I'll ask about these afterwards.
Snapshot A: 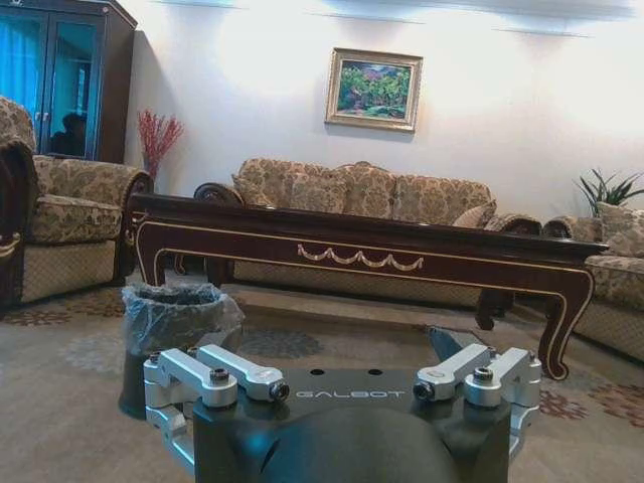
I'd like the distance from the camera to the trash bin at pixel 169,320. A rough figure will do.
~0.8 m
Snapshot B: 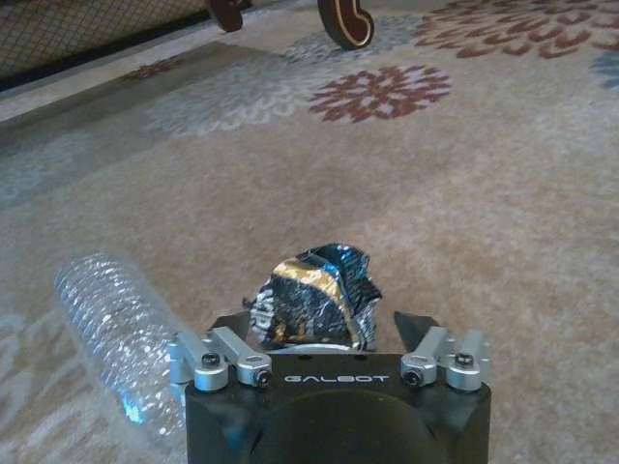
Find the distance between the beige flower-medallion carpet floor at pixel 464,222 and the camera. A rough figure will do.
~0.3 m
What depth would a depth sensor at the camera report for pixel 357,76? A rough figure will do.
~0.6 m
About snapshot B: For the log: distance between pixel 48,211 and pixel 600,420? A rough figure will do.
~0.6 m
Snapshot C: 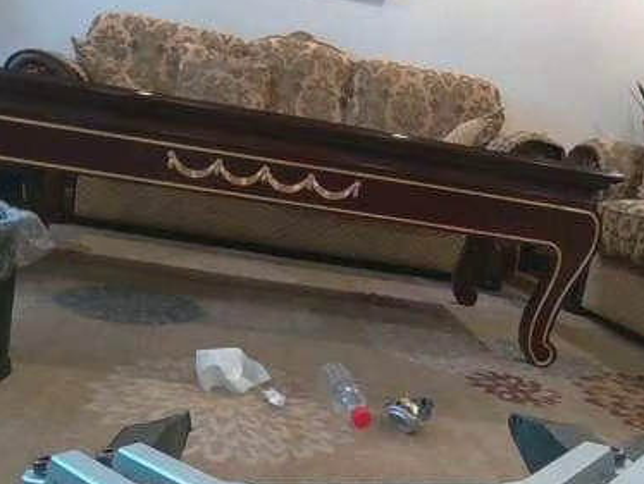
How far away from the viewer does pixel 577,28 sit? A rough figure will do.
~3.7 m
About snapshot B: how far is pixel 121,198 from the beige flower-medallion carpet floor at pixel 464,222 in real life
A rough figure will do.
~0.4 m
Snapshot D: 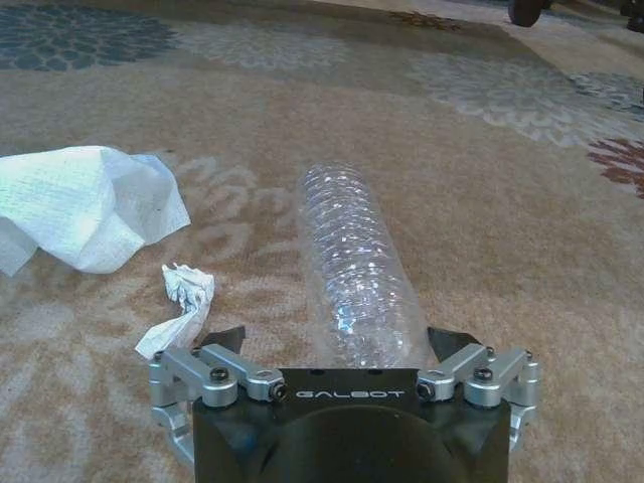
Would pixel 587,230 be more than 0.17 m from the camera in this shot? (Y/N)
Y
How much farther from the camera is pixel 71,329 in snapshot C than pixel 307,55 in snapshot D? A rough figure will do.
0.7 m
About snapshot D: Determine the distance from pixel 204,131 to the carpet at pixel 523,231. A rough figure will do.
~0.3 m
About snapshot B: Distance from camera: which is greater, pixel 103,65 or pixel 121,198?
pixel 103,65
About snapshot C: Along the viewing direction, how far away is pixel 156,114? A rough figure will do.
~1.6 m
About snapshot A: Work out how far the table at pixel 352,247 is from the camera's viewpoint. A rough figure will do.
~1.4 m
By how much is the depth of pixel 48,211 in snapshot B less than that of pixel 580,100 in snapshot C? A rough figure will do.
3.2 m
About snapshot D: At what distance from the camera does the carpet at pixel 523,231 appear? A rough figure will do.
~0.4 m
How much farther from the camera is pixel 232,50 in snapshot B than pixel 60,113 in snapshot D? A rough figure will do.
0.6 m
